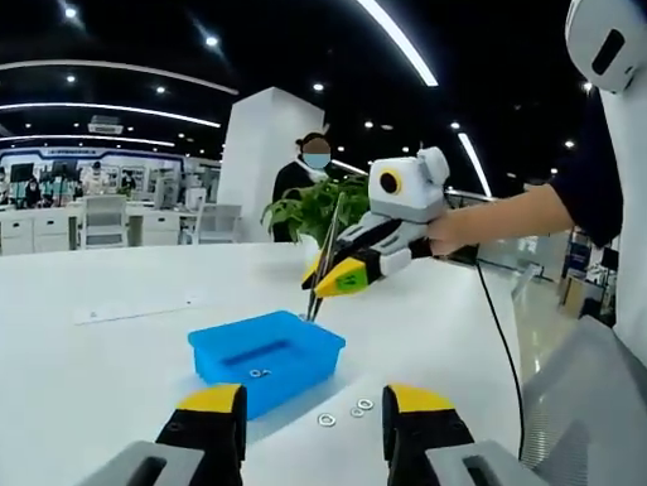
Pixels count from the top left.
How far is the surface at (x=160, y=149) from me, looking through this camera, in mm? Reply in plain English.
Seen from the camera, the surface at (x=160, y=149) lies at a depth of 5040 mm.
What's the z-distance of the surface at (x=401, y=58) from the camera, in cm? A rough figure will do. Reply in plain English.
The surface at (x=401, y=58) appears at a camera distance of 248 cm.
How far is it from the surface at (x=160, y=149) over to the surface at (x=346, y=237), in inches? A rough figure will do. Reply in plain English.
The straight-line distance between the surface at (x=160, y=149) and the surface at (x=346, y=237) is 253 in.
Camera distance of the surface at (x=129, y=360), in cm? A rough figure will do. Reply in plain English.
The surface at (x=129, y=360) lies at roughly 25 cm from the camera.
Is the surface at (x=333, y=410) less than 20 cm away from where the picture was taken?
No.
